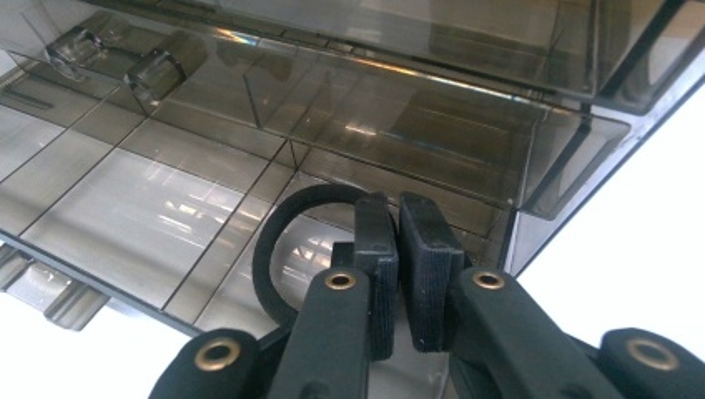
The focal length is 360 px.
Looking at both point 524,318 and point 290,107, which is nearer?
point 524,318

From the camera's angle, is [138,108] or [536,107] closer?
[536,107]

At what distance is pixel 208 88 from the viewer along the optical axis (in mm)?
96

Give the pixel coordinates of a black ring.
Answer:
[275,241]

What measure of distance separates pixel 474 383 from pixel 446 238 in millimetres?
26

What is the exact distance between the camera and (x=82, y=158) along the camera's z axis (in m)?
0.141

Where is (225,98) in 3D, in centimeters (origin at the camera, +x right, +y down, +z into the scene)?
(-3.4, -2.7, 9.7)

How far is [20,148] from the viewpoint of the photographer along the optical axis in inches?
5.68

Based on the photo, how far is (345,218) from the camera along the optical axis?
11.7 centimetres

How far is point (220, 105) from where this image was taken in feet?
0.327

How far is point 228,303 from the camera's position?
0.107 metres

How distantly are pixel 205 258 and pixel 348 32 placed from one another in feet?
0.277

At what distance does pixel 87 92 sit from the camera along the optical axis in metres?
0.161

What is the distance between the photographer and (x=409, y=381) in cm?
9.4

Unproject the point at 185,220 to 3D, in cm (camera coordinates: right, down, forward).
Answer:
(-5.8, 0.7, 12.5)

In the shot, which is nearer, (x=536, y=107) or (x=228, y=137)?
(x=536, y=107)

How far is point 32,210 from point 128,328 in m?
0.061

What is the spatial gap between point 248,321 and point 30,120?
0.462 ft
